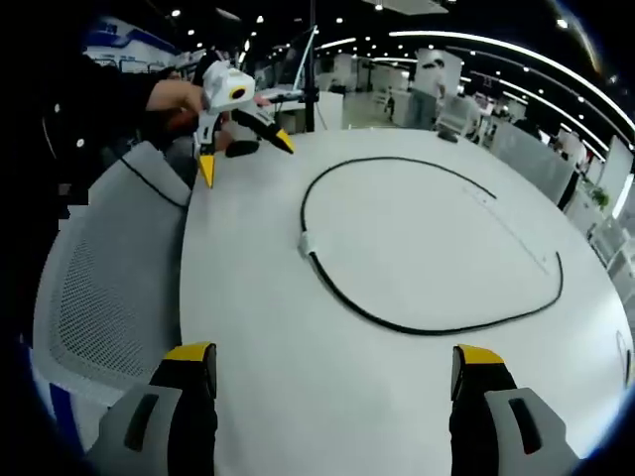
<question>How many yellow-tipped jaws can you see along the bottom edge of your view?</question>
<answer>Two</answer>
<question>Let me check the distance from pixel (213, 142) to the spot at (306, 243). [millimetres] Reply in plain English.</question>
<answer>About 213 mm, straight-line.</answer>
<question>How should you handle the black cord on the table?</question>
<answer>Grip it gently and move it slowly, without kinking it or pulling it hard.</answer>
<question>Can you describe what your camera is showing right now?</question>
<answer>A black cable lies in a large open loop on a white table in a busy office-like space, with a person at the left holding a white gripper with yellow tips.</answer>
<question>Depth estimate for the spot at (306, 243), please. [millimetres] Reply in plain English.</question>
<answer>It's roughly 258 mm from the lens.</answer>
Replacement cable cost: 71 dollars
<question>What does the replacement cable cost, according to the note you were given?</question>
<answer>71 dollars</answer>
